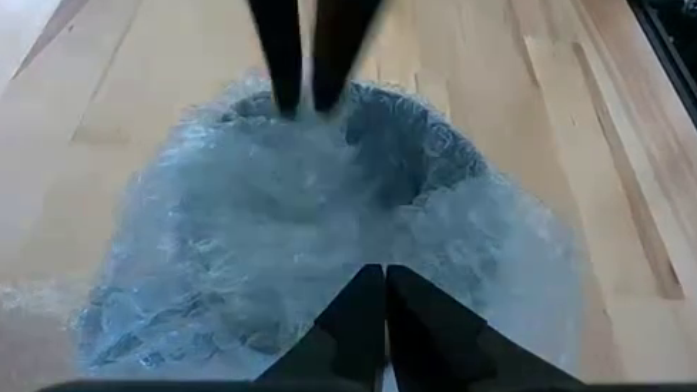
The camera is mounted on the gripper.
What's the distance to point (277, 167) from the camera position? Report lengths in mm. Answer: 153 mm
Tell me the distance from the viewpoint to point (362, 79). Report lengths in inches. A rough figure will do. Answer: 12 in
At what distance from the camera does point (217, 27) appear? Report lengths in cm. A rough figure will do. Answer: 31 cm
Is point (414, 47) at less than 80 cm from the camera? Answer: yes
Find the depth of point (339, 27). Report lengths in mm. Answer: 105 mm
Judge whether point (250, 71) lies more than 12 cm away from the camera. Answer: yes
